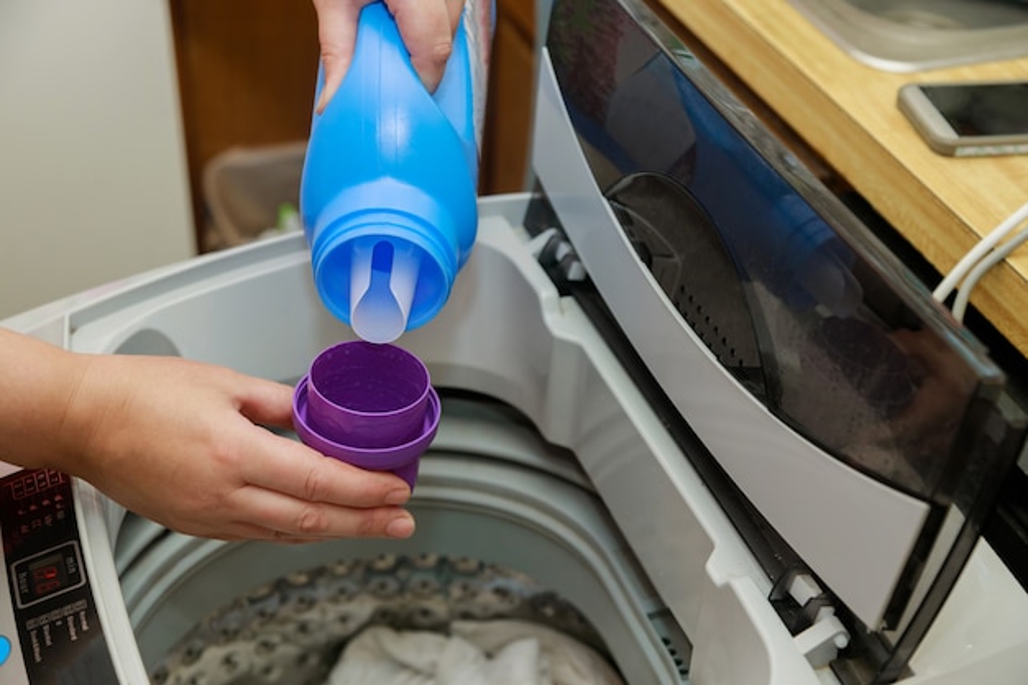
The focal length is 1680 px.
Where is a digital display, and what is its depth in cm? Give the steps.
Position in the image: (48, 574)
Edges: (18, 590), (79, 557)
Size in pixels = sqrt((79 - 18)^2 + (590 - 557)^2) = 69 px
True size ≈ 3.3 cm
Distance from the camera = focal length * true size / size in pixels = 1680 * 3.3 / 69 = 80.3 cm
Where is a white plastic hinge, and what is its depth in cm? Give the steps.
Position in the image: (821, 626)
Edges: (802, 575), (828, 662)
Size in pixels = sqrt((828 - 802)^2 + (662 - 575)^2) = 91 px
True size ≈ 4.1 cm
Distance from the camera = focal length * true size / size in pixels = 1680 * 4.1 / 91 = 75.7 cm
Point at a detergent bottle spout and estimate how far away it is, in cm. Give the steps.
Position in the image: (381, 288)
Edges: (376, 342), (386, 240)
Size in pixels = sqrt((386 - 376)^2 + (342 - 240)^2) = 102 px
True size ≈ 4.8 cm
Distance from the camera = focal length * true size / size in pixels = 1680 * 4.8 / 102 = 79.1 cm
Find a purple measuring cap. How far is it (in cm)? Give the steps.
Position in the image: (368, 408)
Edges: (301, 380), (434, 434)
Size in pixels = sqrt((434 - 301)^2 + (434 - 380)^2) = 144 px
True size ≈ 6.8 cm
Distance from the camera = focal length * true size / size in pixels = 1680 * 6.8 / 144 = 79.3 cm
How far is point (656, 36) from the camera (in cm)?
82.7
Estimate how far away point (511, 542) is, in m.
1.048
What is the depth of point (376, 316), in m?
0.790
